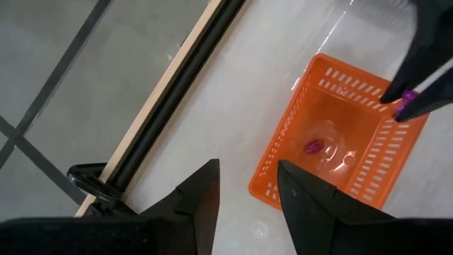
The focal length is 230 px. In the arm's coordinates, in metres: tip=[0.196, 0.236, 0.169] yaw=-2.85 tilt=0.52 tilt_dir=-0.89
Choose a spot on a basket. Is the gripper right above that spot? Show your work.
Basket: at (340, 152)
Going straight down, the gripper lands at: (264, 164)
Error right in the image: about 0.083 m
Error up in the image: about 0.013 m
Image right, in the arm's axes = (cos(yaw), sin(yaw)) = (cos(-2.85), sin(-2.85)) = (-0.958, -0.287)
Image up, in the arm's axes = (-sin(yaw), cos(yaw)) = (0.287, -0.958)
Move = error right * image right + error up * image up = 0.083 * (-0.958, -0.287) + 0.013 * (0.287, -0.958) = (-0.076, -0.036) m
Goal = tip + move = (0.196, 0.236) + (-0.076, -0.036) = (0.120, 0.200) m
Distance to move = sqrt((-0.076)^2 + (-0.036)^2) = 0.084 m
Lined up (within 0.02 m)? 0.084 >= 0.02, so no
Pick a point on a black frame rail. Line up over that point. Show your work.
Black frame rail: at (163, 106)
Going straight down, the gripper lands at: (264, 164)
Error right in the image: about -0.129 m
Error up in the image: about 0.073 m
Image right, in the arm's axes = (cos(yaw), sin(yaw)) = (cos(-2.85), sin(-2.85)) = (-0.958, -0.287)
Image up, in the arm's axes = (-sin(yaw), cos(yaw)) = (0.287, -0.958)
Move = error right * image right + error up * image up = -0.129 * (-0.958, -0.287) + 0.073 * (0.287, -0.958) = (0.145, -0.033) m
Goal = tip + move = (0.196, 0.236) + (0.145, -0.033) = (0.341, 0.203) m
Distance to move = sqrt(0.145^2 + (-0.033)^2) = 0.149 m
Lined up already (within 0.02 m)? 0.149 >= 0.02, so no
